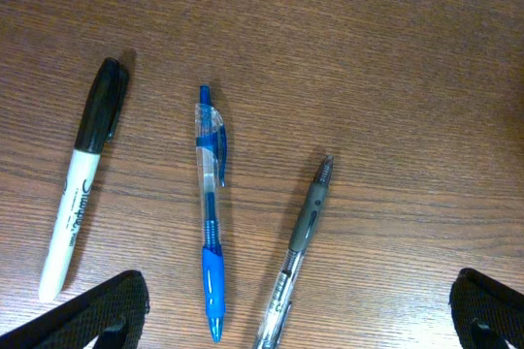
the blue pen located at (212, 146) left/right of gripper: left
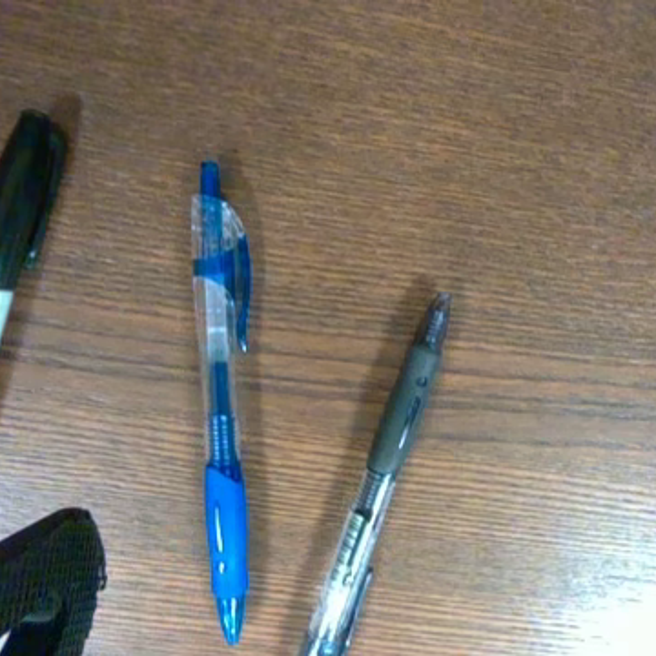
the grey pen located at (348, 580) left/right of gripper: left
